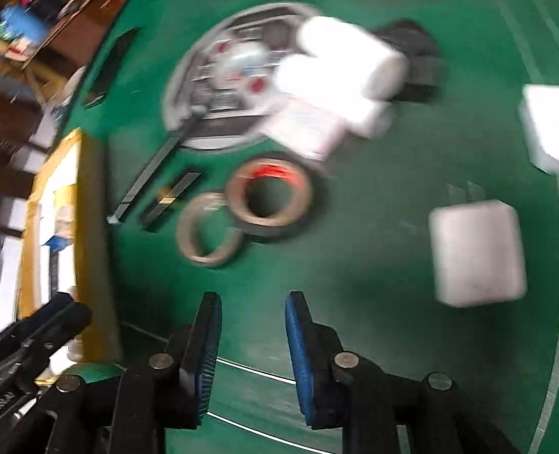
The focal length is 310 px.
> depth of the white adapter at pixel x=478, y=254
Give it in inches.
Looks like 5.2 in.
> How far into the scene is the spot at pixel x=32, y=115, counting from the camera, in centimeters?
I'd estimate 264.8 cm.
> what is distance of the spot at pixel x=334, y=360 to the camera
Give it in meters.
I'd estimate 0.080 m.
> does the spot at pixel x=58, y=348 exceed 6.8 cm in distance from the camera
Yes.
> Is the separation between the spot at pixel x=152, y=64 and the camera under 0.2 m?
No.
